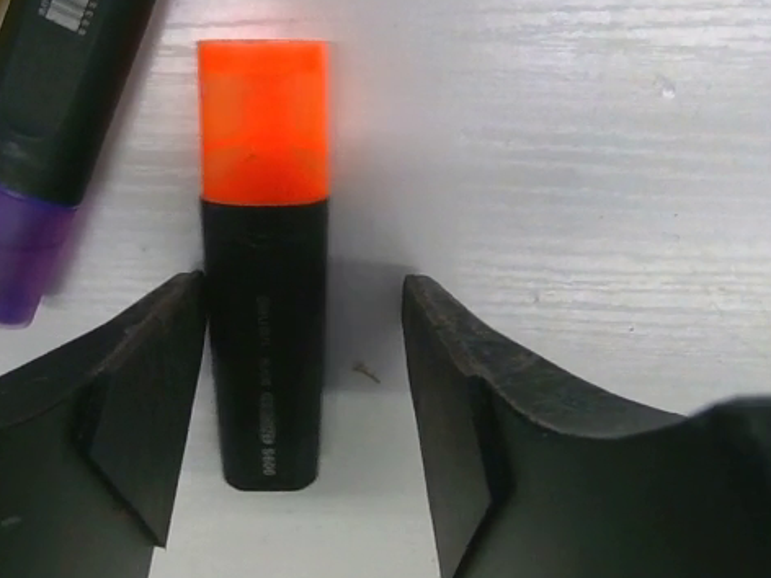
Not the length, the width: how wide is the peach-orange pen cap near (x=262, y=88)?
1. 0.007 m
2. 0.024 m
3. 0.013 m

2

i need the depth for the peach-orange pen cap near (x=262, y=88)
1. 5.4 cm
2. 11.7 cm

2

